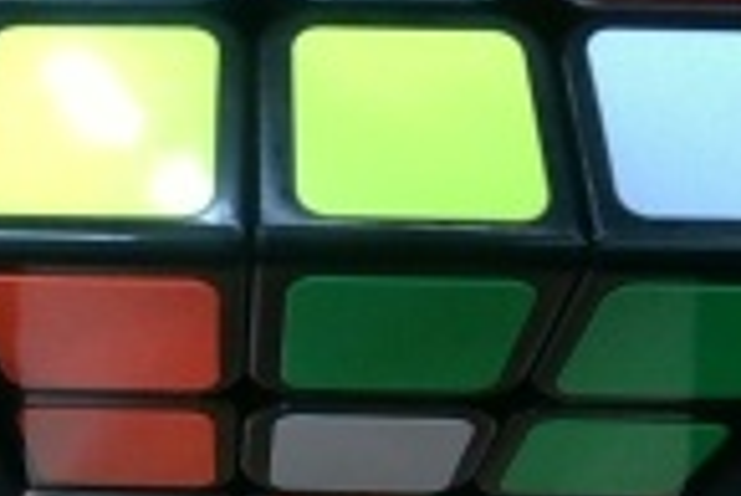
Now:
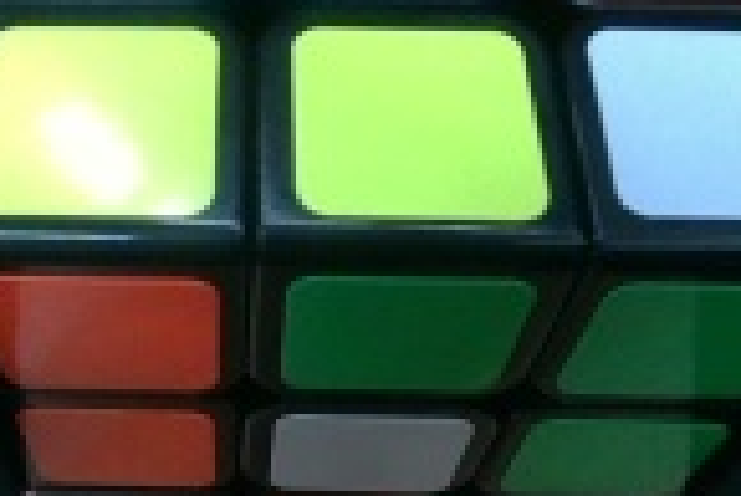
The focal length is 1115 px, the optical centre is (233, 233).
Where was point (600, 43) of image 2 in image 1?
on the gripper
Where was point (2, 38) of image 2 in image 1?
on the gripper
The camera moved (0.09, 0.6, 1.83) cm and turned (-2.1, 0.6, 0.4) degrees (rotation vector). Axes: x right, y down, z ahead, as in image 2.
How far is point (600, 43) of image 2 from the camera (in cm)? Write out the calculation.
In image 1: it moves with the camera, so can't triangulate
Depth by eye: about 6.2 cm
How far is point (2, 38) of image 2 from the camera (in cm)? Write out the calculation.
In image 1: it moves with the camera, so can't triangulate
Depth by eye: about 6.3 cm
